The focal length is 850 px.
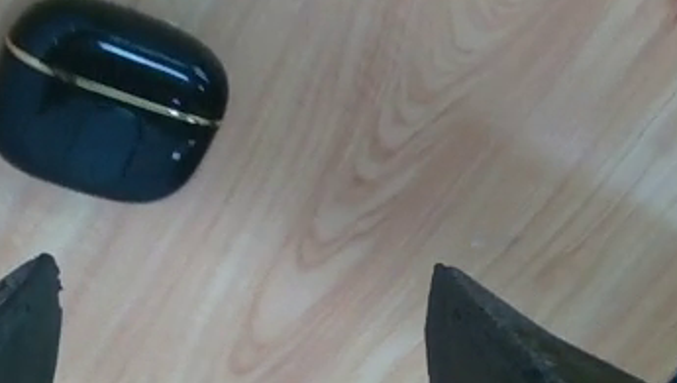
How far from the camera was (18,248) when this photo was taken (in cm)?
22.0

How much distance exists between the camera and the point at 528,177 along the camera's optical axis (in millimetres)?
265

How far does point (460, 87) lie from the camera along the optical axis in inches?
9.48

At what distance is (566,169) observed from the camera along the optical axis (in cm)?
26.9

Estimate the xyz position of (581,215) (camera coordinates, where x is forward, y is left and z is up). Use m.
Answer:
(0.281, -0.077, -0.007)

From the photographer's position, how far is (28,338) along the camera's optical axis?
119 mm

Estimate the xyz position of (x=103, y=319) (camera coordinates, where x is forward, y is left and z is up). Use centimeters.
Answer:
(24.0, 6.8, -3.7)

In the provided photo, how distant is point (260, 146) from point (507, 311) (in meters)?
0.117

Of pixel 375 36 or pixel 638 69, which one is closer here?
pixel 375 36

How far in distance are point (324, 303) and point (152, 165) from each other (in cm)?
8.8

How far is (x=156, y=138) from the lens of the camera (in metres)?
0.192

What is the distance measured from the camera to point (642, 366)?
0.331m

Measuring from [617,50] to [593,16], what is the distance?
0.049ft

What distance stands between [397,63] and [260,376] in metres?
0.110

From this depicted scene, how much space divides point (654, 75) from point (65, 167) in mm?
173

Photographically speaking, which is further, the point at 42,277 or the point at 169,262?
the point at 169,262

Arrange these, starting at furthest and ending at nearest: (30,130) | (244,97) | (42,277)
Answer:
(244,97), (30,130), (42,277)

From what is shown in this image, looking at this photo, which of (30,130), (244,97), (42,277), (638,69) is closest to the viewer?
(42,277)

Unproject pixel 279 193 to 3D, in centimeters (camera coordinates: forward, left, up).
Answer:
(23.9, 1.7, 0.0)

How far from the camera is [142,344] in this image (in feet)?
0.819

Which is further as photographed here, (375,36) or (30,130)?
(375,36)

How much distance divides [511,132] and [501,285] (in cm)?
5.7

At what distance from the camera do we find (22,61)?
176 millimetres
